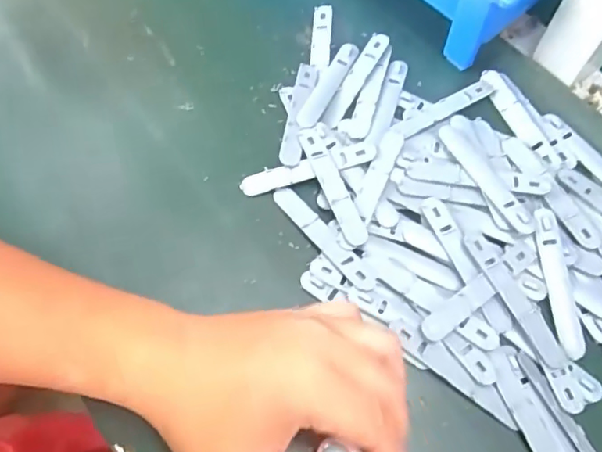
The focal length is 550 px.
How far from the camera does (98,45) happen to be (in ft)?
1.440

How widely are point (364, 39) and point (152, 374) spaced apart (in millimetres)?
309

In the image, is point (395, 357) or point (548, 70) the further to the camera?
point (548, 70)

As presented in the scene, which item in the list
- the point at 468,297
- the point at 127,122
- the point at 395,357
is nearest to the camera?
the point at 395,357

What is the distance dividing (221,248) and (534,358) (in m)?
0.208

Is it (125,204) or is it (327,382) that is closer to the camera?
(327,382)

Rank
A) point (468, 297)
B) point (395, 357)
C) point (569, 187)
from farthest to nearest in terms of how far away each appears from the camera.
1. point (569, 187)
2. point (468, 297)
3. point (395, 357)

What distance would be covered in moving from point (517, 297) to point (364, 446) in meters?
0.148

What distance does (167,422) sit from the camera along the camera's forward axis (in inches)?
10.44

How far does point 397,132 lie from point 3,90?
0.304 meters

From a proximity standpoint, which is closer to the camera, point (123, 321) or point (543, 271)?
point (123, 321)

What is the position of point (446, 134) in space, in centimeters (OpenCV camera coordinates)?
(10.4, -6.6, 39.4)

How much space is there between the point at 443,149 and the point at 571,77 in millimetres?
122

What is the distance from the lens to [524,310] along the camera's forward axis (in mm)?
341

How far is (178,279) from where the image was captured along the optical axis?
1.168 ft

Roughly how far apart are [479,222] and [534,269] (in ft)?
0.148

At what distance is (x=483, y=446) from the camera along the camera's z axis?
318 mm

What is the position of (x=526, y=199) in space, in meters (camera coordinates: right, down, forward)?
(0.152, -0.018, 0.369)

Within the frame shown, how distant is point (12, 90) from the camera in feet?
1.394

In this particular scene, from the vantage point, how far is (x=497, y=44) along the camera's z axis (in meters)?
0.437

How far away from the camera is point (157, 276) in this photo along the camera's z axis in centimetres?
36.0

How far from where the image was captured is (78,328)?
0.860 feet

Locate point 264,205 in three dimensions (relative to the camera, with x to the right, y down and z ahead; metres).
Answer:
(-0.025, -0.014, 0.378)
